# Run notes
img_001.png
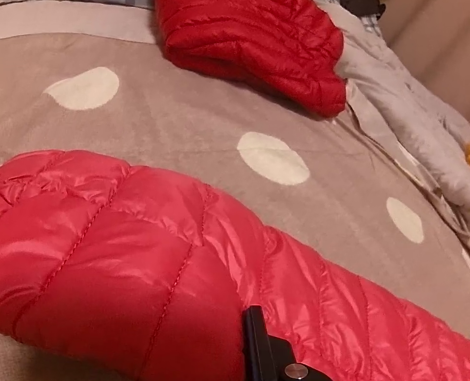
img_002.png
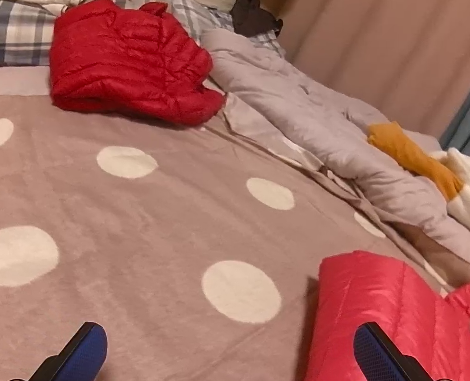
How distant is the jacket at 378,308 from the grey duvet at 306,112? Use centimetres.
56.1 cm
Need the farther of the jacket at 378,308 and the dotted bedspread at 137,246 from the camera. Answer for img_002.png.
The dotted bedspread
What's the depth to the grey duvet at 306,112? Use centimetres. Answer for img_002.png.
66.4 cm
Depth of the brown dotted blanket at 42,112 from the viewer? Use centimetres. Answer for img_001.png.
17.8 cm
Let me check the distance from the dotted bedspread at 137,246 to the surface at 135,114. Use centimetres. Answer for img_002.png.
26.5 cm
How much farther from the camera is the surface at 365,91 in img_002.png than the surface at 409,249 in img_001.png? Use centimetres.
95.2 cm
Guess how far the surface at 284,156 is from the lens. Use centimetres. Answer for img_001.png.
26.6 cm
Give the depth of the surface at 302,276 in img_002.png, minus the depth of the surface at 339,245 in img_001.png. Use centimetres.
5.3 cm
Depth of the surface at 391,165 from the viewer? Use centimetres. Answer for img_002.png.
54.6 cm
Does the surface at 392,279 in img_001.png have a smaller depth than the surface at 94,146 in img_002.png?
Yes
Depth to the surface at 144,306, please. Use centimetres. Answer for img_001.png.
7.3 cm
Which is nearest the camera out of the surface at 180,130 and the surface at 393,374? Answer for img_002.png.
The surface at 393,374
